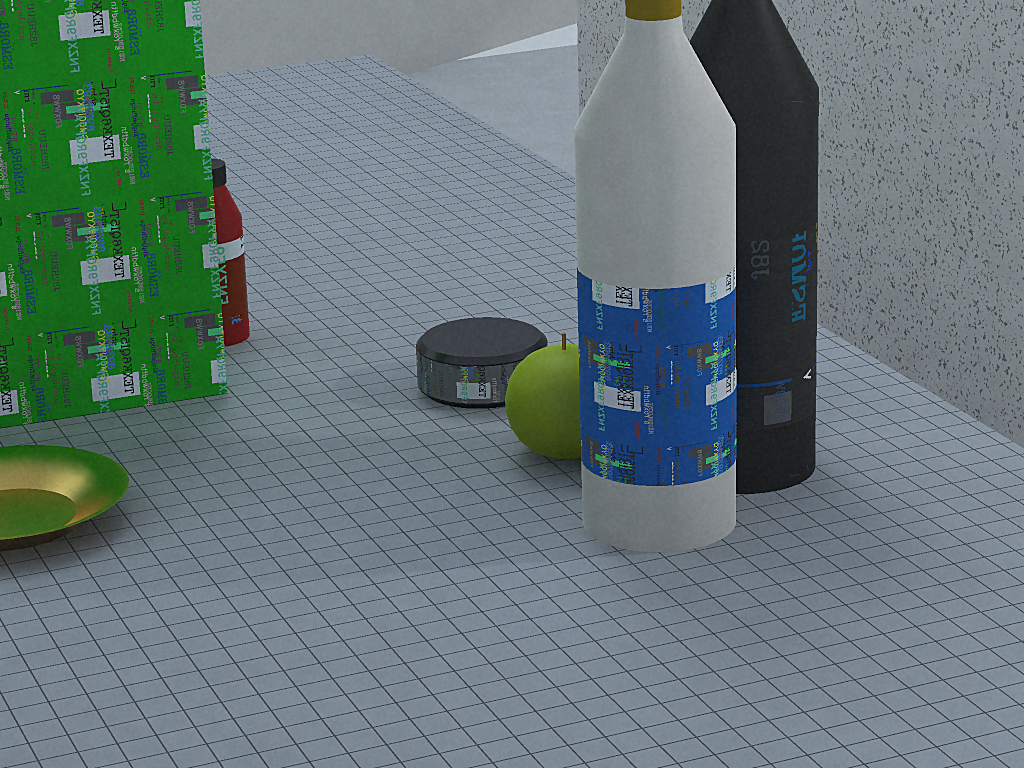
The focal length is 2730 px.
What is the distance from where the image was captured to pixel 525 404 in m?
1.629

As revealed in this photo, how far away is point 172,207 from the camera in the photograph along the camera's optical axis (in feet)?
5.666

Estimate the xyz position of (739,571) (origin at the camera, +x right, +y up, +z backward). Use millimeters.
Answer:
(125, -103, -1498)

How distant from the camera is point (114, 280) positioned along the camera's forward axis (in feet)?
5.673

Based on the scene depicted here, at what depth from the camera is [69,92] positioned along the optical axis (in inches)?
66.14

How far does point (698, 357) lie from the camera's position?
149.0 centimetres

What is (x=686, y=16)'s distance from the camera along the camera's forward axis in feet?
8.205

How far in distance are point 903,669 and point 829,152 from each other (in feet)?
3.188

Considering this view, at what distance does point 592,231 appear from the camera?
4.852ft

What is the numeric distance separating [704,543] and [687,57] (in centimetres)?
27.4

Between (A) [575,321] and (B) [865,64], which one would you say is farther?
(B) [865,64]

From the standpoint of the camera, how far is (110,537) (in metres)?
1.568

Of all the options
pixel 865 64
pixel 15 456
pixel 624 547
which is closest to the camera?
pixel 624 547

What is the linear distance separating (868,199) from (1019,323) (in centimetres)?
23.1

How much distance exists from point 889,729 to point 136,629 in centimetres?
40.5

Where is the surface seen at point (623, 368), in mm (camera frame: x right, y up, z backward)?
(61, 8, -1492)

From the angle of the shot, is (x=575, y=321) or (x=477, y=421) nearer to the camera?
(x=477, y=421)
